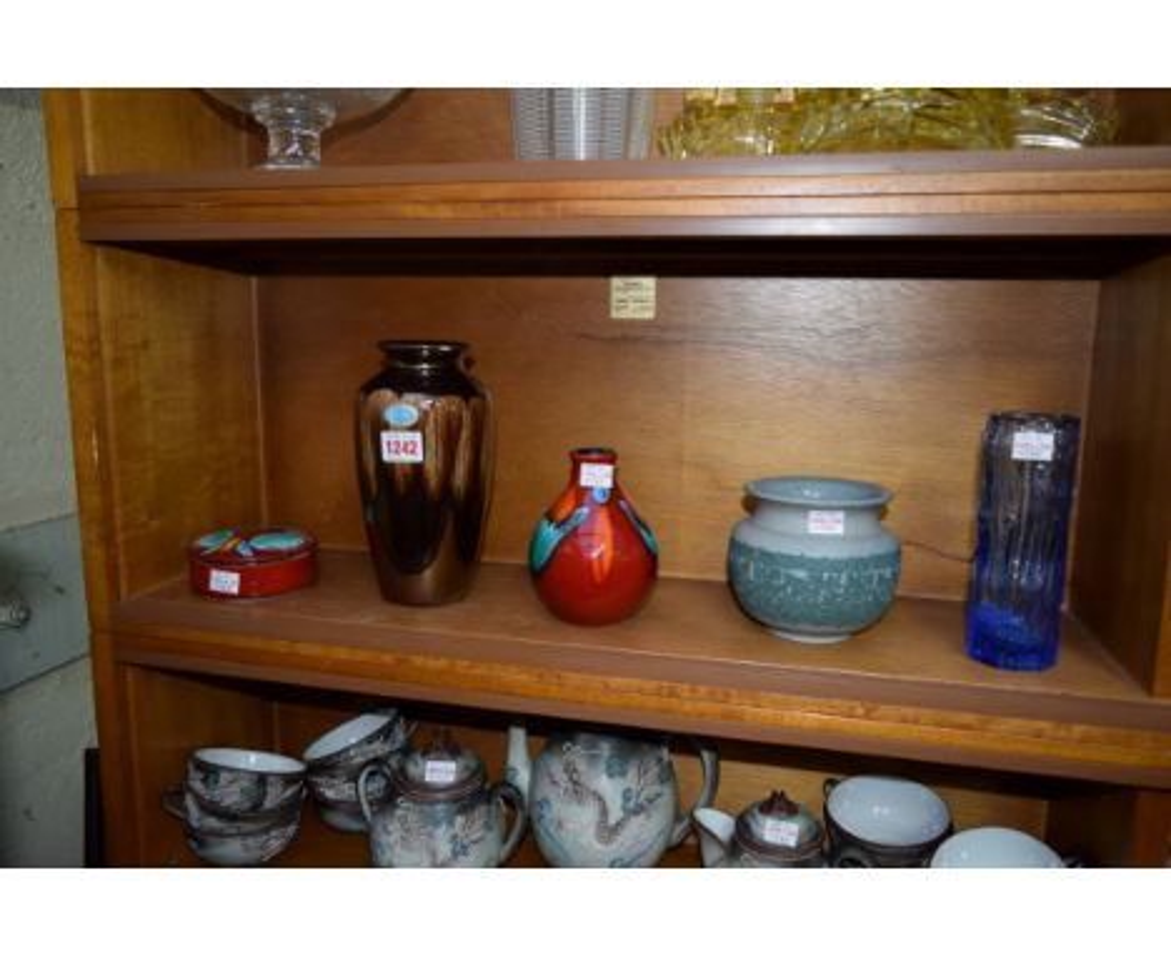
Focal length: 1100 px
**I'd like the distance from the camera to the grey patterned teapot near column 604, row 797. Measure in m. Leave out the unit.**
1.067

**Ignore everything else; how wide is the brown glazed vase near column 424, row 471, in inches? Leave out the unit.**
4.9

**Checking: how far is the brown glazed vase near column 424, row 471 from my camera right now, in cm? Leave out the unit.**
101.2

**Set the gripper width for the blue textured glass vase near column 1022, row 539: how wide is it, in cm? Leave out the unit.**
7.5

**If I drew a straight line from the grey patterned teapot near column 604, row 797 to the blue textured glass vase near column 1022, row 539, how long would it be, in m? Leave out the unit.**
0.457

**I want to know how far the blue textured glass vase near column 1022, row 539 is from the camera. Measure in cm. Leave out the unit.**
94.5

